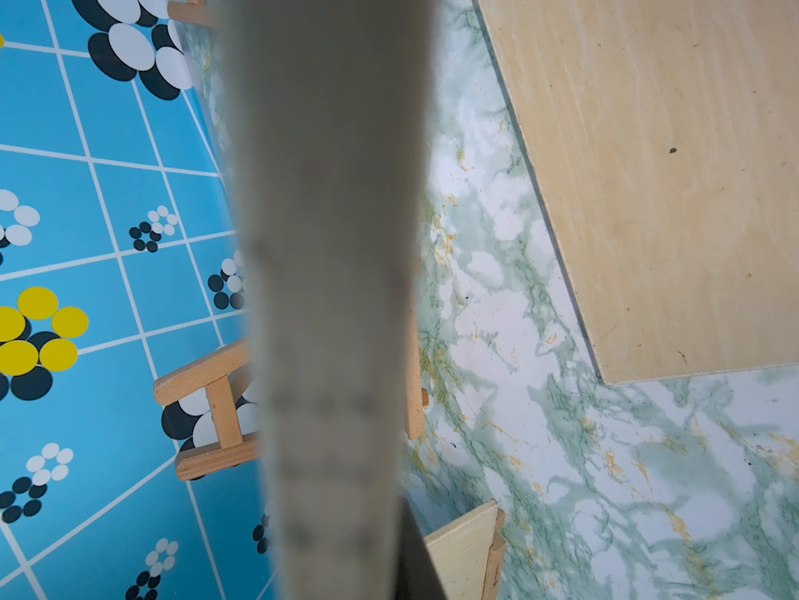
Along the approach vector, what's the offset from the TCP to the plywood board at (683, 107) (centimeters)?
Something like 21.6 centimeters.
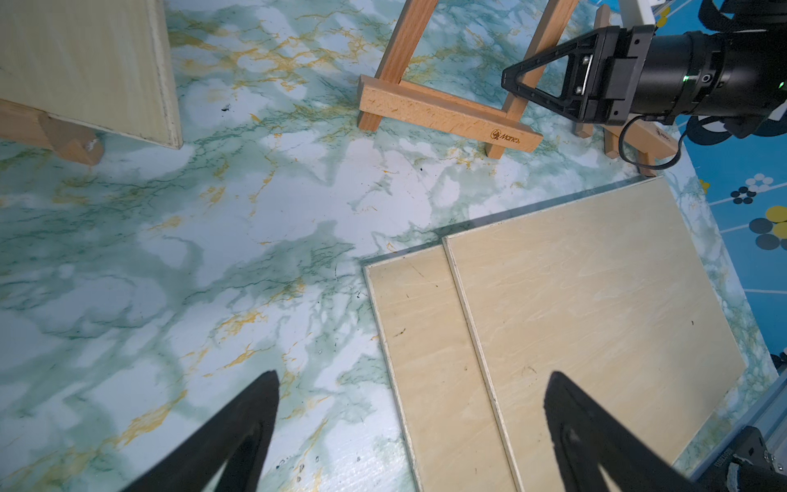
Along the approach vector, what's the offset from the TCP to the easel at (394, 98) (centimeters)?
Something like 19.4 centimeters.
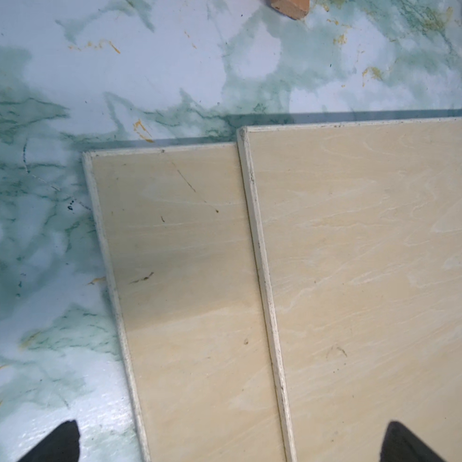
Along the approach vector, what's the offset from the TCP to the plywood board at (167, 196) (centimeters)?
Something like 9.5 centimeters.
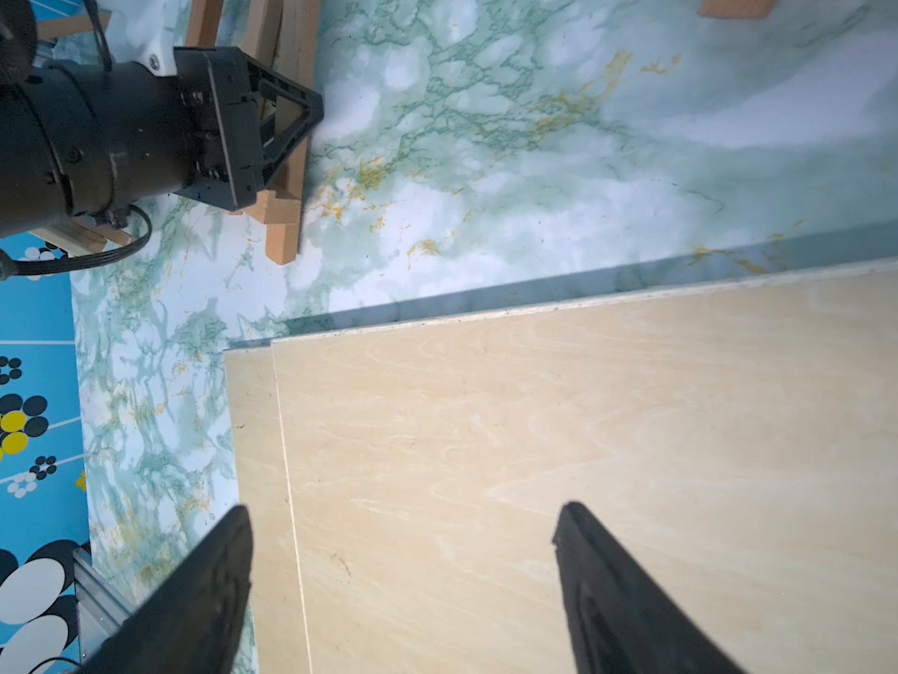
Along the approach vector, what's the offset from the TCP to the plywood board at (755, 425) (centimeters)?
Something like 5.0 centimeters.
